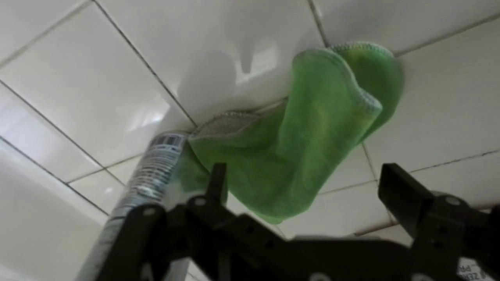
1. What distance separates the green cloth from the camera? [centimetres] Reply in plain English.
The range from the camera to the green cloth is 19.1 cm.
